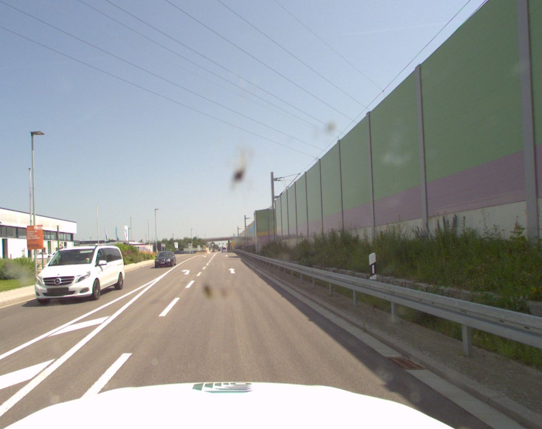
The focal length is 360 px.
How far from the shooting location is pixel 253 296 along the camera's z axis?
11.3 meters

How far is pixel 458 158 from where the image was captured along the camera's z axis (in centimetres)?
1028

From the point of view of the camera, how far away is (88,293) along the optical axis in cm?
1125

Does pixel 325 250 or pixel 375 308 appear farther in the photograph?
pixel 325 250

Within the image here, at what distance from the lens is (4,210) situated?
1619 inches

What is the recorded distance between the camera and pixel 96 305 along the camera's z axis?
32.8ft

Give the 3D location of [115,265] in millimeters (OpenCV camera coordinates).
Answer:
(-6311, 1999, 13611)

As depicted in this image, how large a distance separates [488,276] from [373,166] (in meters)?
8.51

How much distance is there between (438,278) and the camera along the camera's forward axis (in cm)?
878

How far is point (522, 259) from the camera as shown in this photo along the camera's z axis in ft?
24.8

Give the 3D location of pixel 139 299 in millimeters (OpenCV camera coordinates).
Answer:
(-4261, 2672, 10926)

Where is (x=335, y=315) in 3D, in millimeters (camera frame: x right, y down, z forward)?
(1384, 2261, 8323)

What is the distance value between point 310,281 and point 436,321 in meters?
8.82

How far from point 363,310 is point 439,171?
16.0 ft

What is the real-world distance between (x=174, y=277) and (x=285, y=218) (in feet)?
57.3

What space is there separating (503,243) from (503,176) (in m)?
1.46

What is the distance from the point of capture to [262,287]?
45.6 feet

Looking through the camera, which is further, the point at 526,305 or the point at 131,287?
the point at 131,287

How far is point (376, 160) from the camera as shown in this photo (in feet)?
49.5

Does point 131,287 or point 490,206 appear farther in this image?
point 131,287

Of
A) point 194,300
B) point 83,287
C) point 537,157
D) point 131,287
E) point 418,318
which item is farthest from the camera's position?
point 131,287

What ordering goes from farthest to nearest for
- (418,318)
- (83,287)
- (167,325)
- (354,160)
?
(354,160), (83,287), (418,318), (167,325)

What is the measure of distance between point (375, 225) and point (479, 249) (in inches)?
264
